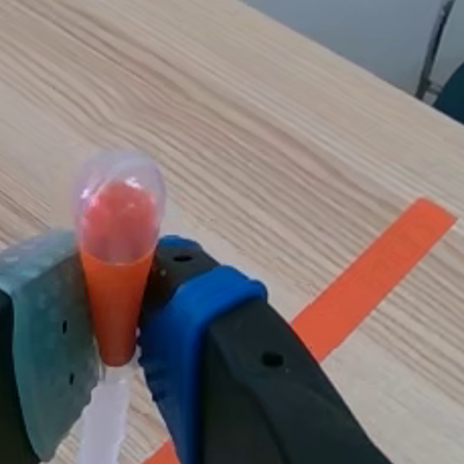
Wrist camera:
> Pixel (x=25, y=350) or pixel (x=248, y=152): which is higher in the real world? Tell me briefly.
Pixel (x=25, y=350) is higher.
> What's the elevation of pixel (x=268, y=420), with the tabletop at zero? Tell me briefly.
Its height is 7.2 inches.
